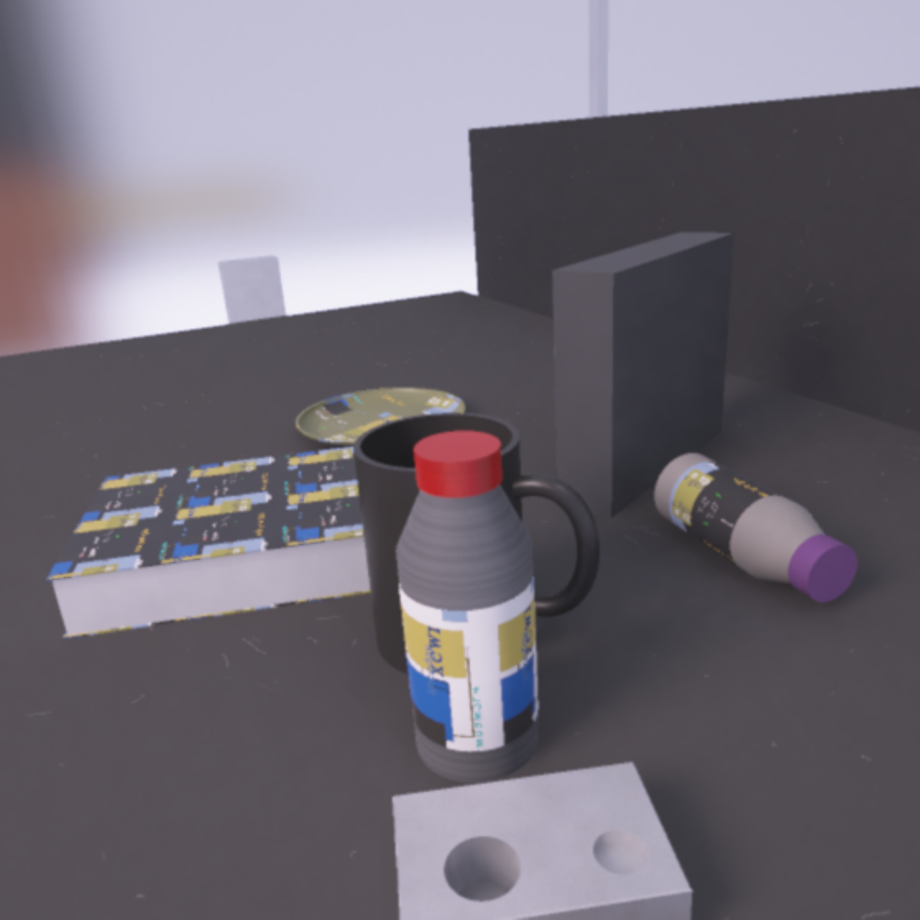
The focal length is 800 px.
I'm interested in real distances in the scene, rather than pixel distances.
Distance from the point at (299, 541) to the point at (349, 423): 28.7cm
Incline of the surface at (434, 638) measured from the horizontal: 90°
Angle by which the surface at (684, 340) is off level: 90°
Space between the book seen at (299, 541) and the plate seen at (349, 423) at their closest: 6.7cm
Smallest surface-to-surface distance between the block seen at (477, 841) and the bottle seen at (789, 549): 15.2cm
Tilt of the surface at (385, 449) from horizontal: 90°
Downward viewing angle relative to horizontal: 22°
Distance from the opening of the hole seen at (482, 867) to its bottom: 2.0cm
